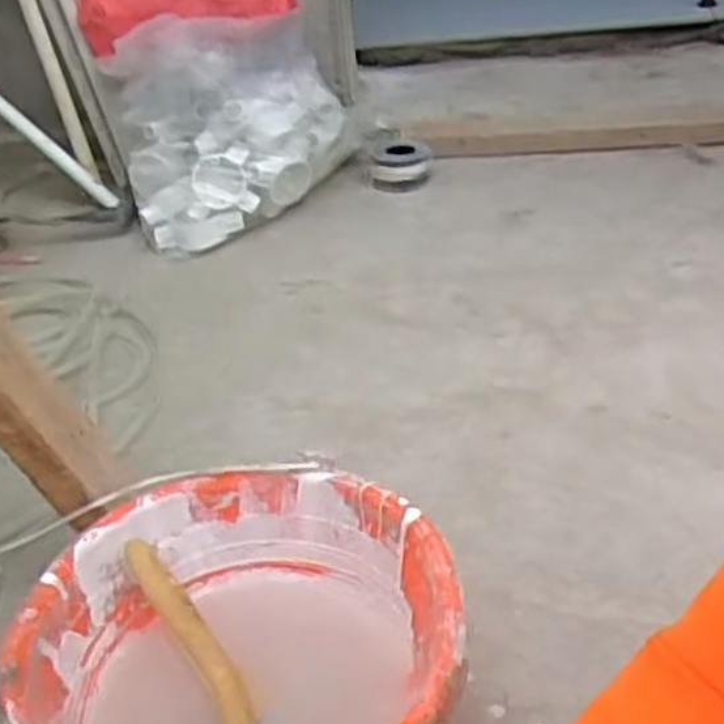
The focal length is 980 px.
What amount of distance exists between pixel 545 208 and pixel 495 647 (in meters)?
0.695

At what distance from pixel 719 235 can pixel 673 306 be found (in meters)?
0.170

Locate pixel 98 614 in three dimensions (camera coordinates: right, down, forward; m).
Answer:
(-0.157, 0.150, 0.586)

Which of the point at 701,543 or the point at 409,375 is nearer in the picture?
the point at 701,543

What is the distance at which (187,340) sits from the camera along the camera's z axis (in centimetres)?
102.4

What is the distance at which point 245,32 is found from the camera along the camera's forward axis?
1.189m

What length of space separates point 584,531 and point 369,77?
0.940 m

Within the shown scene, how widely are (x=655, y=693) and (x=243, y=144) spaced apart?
3.007 feet

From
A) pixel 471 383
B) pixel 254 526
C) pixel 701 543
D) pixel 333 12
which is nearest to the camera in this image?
pixel 254 526

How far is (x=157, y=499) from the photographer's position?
60.5cm

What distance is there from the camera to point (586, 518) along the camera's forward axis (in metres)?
0.798

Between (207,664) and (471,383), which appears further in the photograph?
(471,383)

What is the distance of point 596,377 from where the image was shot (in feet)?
3.096

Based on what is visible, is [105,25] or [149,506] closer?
[149,506]

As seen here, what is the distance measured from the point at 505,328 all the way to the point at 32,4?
0.710 metres

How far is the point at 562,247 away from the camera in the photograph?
1.164 meters

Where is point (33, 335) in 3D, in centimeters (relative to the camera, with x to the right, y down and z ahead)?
(-34.7, -2.8, 103.5)

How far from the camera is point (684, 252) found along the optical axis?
44.53 inches

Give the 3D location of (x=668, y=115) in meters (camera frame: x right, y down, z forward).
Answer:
(0.427, -0.343, 1.362)

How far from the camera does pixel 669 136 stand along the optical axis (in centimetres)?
133.2

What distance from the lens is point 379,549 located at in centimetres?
60.3

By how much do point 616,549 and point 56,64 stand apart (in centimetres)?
92.1

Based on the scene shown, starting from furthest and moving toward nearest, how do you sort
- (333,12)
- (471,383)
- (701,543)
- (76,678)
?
(333,12), (471,383), (701,543), (76,678)
